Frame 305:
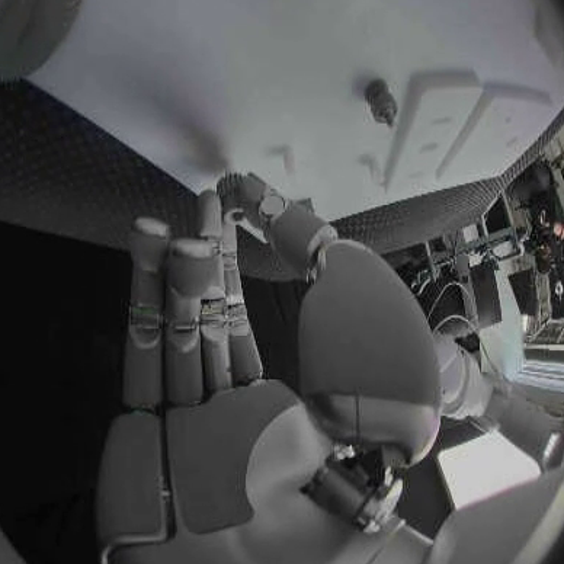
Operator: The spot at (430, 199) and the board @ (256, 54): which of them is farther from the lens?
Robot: spot at (430, 199)
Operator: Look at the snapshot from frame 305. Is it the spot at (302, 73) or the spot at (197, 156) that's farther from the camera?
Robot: spot at (197, 156)
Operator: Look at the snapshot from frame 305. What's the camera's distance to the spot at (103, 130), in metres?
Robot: 0.066
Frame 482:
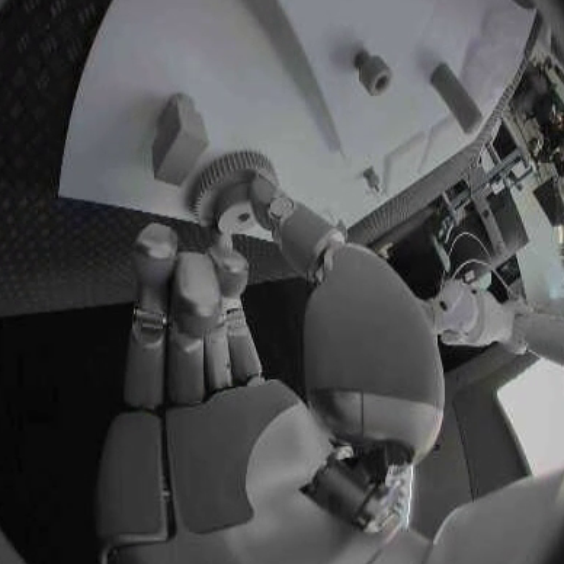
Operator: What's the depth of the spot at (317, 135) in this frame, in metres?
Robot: 0.118
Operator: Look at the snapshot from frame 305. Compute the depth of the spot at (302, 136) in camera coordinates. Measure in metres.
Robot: 0.112
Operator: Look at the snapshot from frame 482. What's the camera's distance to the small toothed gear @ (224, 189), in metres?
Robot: 0.111
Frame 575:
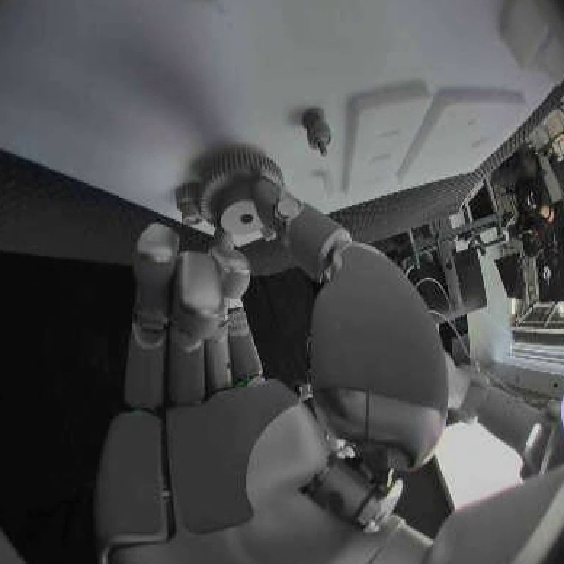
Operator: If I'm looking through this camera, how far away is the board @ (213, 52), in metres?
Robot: 0.052
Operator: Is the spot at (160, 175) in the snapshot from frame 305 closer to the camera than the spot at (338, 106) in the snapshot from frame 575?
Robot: No
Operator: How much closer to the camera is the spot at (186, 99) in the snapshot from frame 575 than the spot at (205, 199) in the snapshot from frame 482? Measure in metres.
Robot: 0.042
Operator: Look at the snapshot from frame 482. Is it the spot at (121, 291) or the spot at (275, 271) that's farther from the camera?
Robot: spot at (275, 271)
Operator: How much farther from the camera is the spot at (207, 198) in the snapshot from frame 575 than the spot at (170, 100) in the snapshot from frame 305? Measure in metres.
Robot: 0.047
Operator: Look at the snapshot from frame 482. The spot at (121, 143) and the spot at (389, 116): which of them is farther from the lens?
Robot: spot at (389, 116)
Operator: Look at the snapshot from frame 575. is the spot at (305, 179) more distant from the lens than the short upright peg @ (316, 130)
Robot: Yes
